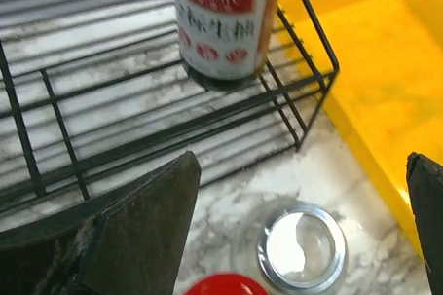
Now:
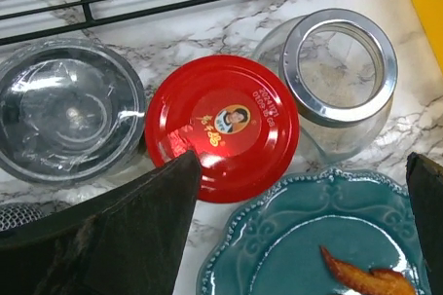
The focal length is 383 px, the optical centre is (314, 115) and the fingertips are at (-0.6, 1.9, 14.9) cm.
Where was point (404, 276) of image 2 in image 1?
out of view
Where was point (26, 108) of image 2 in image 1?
out of view
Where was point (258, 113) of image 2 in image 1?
out of view
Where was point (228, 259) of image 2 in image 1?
out of view
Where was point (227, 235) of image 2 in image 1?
out of view
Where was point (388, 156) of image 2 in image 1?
[358, 292]
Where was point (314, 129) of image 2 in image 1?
out of view
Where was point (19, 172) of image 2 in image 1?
out of view
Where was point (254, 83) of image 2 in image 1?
[239, 291]
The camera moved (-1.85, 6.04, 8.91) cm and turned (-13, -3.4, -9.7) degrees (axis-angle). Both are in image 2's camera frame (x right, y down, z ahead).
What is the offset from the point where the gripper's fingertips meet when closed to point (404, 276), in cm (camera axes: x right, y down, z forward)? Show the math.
Same point in image 1: out of view, so can't triangulate
Depth ≈ 29.0 cm
Right of the camera = (x - centre x) · depth / focal length = (404 - 314) · 29.0 / 383 = 6.8 cm
Down from the camera = (y - centre y) · depth / focal length = (276 - 115) · 29.0 / 383 = 12.2 cm
From the fingertips = (right, down, depth) - fingertips = (6.8, 12.2, 29.0) - (-0.6, 1.9, 14.9) = (7.4, 10.3, 14.1) cm
Between the fingers? no
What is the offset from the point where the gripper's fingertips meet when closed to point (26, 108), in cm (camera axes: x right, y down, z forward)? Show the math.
Same point in image 1: out of view, so can't triangulate
Depth ≈ 15.2 cm
Right of the camera ≈ -11.6 cm
Down from the camera ≈ -0.3 cm
From the fingertips = (right, down, depth) - fingertips = (-11.6, -0.3, 15.2) - (-0.6, 1.9, 14.9) = (-11.0, -2.2, 0.3) cm
Between the fingers? no
